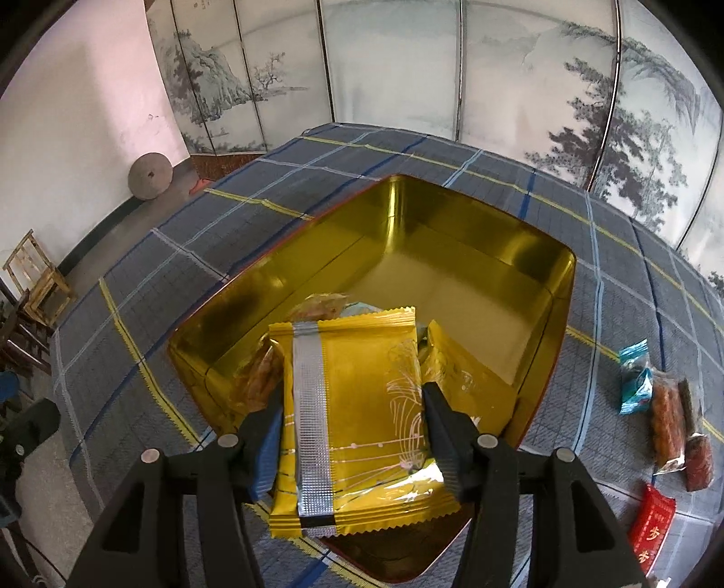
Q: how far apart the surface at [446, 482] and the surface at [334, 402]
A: ~5.1 centimeters
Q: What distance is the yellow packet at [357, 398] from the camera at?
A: ~10.3 centimeters
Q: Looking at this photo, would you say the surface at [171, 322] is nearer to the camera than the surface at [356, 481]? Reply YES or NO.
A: NO
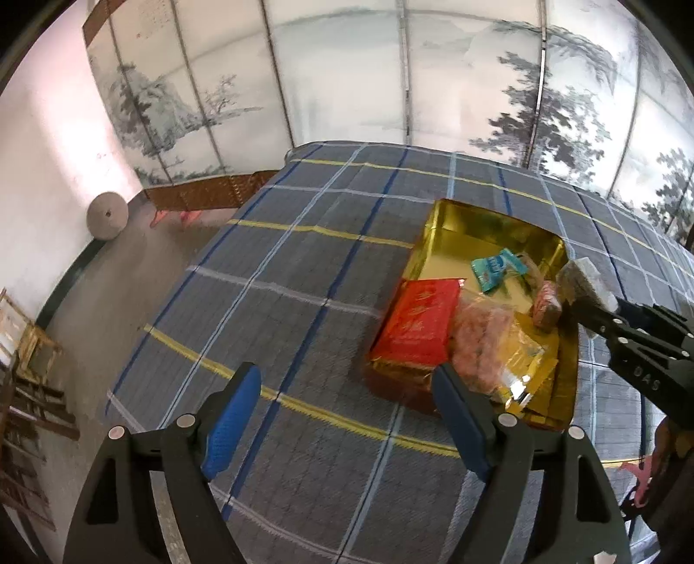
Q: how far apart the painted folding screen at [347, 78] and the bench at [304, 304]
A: ~95.6 centimeters
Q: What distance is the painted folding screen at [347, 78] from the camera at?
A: ~76.2 centimeters
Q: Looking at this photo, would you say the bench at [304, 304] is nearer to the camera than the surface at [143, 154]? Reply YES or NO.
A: YES
